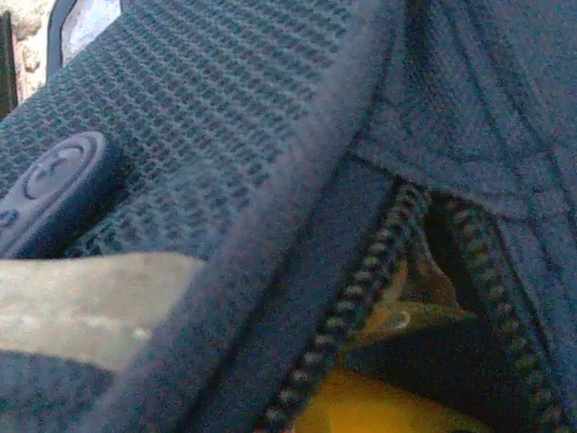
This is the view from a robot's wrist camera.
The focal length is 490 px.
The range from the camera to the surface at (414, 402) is 73 millimetres.
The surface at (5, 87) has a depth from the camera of 523 millimetres.
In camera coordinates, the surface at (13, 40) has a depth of 537 millimetres.
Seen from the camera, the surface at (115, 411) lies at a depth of 46 millimetres.
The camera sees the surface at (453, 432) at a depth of 65 millimetres.
